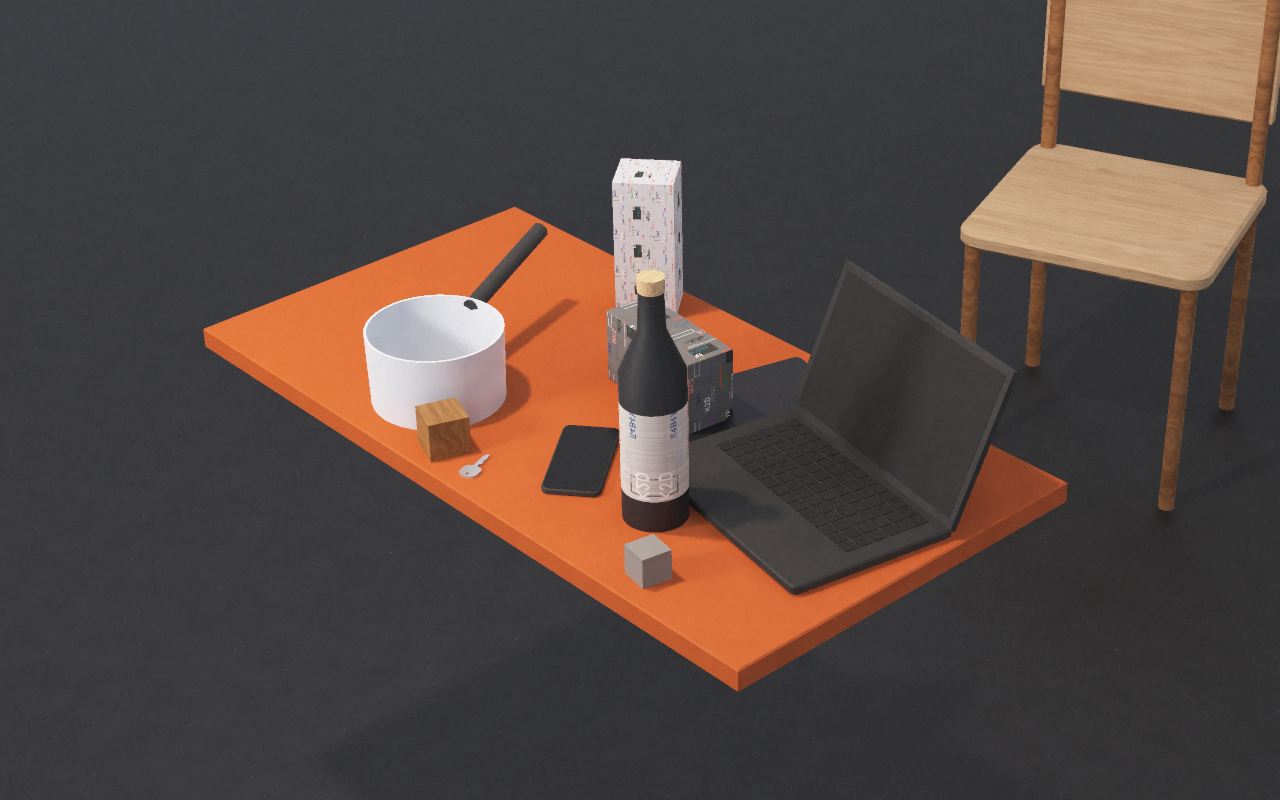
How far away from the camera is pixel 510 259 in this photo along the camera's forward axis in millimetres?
2970

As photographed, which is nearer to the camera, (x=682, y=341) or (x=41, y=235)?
(x=682, y=341)

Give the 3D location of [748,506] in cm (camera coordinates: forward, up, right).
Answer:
(264.7, -11.9, 12.1)

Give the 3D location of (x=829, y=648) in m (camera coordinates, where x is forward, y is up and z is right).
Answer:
(3.804, -0.399, 0.304)

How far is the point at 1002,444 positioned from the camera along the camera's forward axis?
4.328 m

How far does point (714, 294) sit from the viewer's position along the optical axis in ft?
15.928

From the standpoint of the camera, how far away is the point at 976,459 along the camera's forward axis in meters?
2.576

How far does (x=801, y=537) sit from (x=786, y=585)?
8.8 cm

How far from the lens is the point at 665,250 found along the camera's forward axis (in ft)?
9.858

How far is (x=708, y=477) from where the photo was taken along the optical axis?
2.701 meters

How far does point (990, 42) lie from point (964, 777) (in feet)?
9.515

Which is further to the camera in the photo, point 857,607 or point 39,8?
point 39,8

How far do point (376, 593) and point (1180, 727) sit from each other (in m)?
1.325

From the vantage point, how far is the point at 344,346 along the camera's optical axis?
9.882 ft

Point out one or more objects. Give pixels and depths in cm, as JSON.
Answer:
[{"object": "pot", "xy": [440, 340], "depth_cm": 295.2}, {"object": "bottle", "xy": [653, 418], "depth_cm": 255.5}]

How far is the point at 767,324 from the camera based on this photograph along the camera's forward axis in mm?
4740

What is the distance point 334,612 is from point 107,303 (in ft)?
4.114

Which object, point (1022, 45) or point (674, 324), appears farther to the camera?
point (1022, 45)
